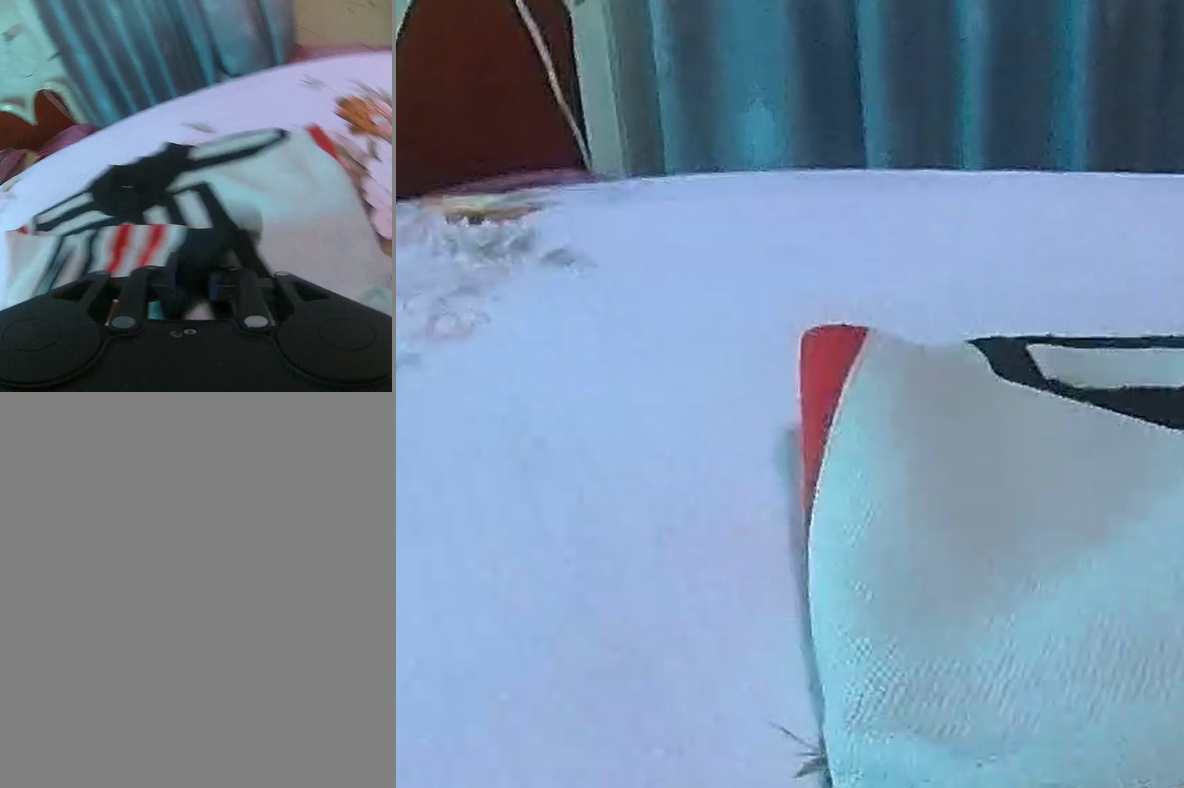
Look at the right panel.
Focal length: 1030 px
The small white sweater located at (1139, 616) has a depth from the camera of 185 millimeters.
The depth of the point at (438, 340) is 373 millimeters.
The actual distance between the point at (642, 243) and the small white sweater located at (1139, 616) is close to 304 millimeters.
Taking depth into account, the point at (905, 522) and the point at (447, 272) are 287 millimeters apart.
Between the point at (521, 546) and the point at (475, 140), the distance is 1458 millimeters.
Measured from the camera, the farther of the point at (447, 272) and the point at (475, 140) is the point at (475, 140).
